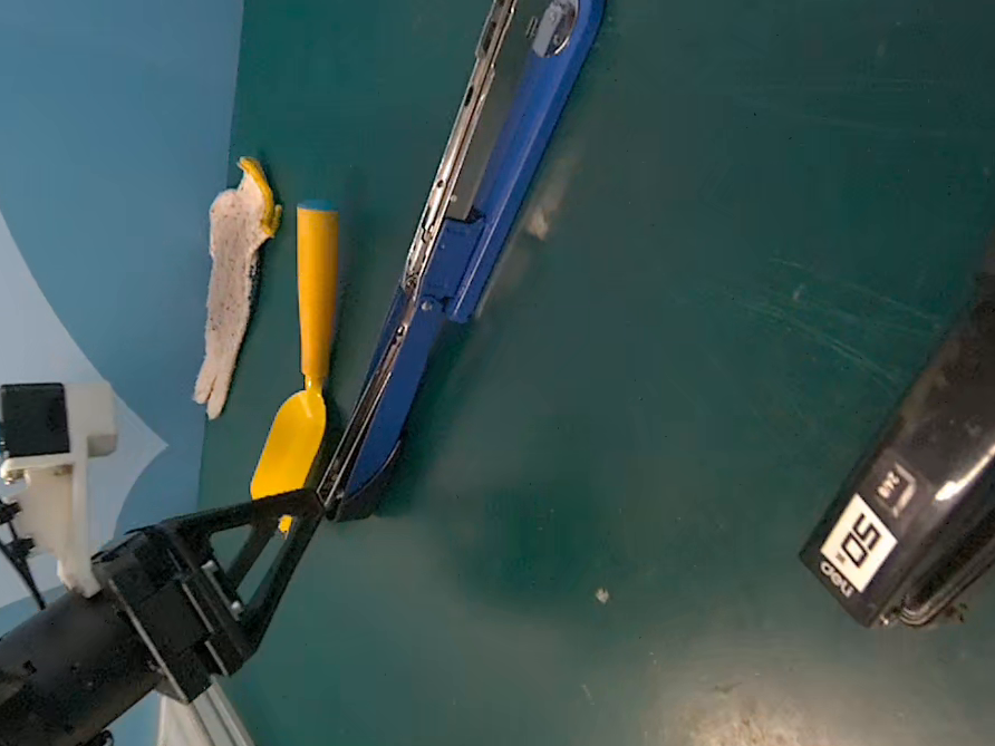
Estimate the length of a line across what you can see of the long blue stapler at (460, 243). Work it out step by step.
Physical span ≈ 4.0 cm
Endpoints: (417, 226), (498, 259)
Span in pixels = √((498 - 417)² + (259 - 226)²) = 87 px
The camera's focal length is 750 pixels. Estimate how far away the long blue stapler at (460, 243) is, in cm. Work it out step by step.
Distance from the camera = focal length · physical span / span in pixels = 750 · 4.0 / 87 = 34.5 cm
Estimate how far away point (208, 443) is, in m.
0.686
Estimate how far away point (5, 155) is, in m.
0.609
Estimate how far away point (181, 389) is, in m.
0.733
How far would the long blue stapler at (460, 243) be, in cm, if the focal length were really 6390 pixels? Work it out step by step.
Distance from the camera = focal length · physical span / span in pixels = 6390 · 4.0 / 87 = 293.8 cm
